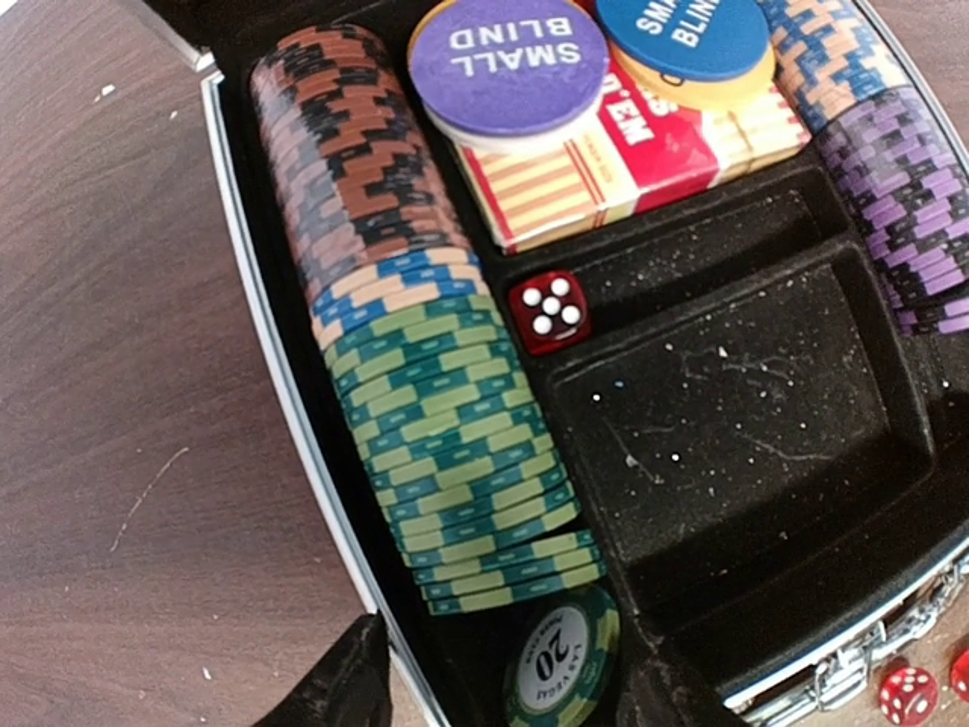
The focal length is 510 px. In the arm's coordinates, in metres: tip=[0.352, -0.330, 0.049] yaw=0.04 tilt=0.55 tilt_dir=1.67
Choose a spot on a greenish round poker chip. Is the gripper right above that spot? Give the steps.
Greenish round poker chip: at (556, 677)
Where the gripper would land: (506, 607)
Error right in the image ~ 0.011 m
Error up in the image ~ -0.014 m
Image right, in the arm's axes = (cos(yaw), sin(yaw)) = (cos(0.04), sin(0.04)) = (0.999, 0.040)
Image up, in the arm's axes = (-sin(yaw), cos(yaw)) = (-0.040, 0.999)
Move = error right * image right + error up * image up = 0.011 * (0.999, 0.040) + (-0.014) * (-0.040, 0.999) = (0.012, -0.014) m
Target = tip + move = (0.352, -0.330) + (0.012, -0.014) = (0.364, -0.344) m
Length of the move = sqrt(0.012**2 + (-0.014)**2) = 0.018 m
Lined up (within 0.02 m)? 0.018 < 0.02, so yes
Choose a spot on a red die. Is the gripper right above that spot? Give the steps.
Red die: at (550, 309)
Where the gripper would land: (506, 607)
Error right in the image ~ 0.010 m
Error up in the image ~ 0.071 m
Image right, in the arm's axes = (cos(yaw), sin(yaw)) = (cos(0.04), sin(0.04)) = (0.999, 0.040)
Image up, in the arm's axes = (-sin(yaw), cos(yaw)) = (-0.040, 0.999)
Move = error right * image right + error up * image up = 0.010 * (0.999, 0.040) + 0.071 * (-0.040, 0.999) = (0.007, 0.071) m
Target = tip + move = (0.352, -0.330) + (0.007, 0.071) = (0.359, -0.259) m
Length of the move = sqrt(0.007**2 + 0.071**2) = 0.071 m
Lined up (within 0.02 m)? 0.071 >= 0.02, so no
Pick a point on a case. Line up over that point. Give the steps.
Case: at (785, 571)
Where the gripper would land: (506, 607)
Error right in the image ~ 0.071 m
Error up in the image ~ 0.006 m
Image right, in the arm's axes = (cos(yaw), sin(yaw)) = (cos(0.04), sin(0.04)) = (0.999, 0.040)
Image up, in the arm's axes = (-sin(yaw), cos(yaw)) = (-0.040, 0.999)
Move = error right * image right + error up * image up = 0.071 * (0.999, 0.040) + 0.006 * (-0.040, 0.999) = (0.071, 0.009) m
Target = tip + move = (0.352, -0.330) + (0.071, 0.009) = (0.423, -0.321) m
Length of the move = sqrt(0.071**2 + 0.009**2) = 0.072 m
Lined up already (within 0.02 m)? 0.072 >= 0.02, so no
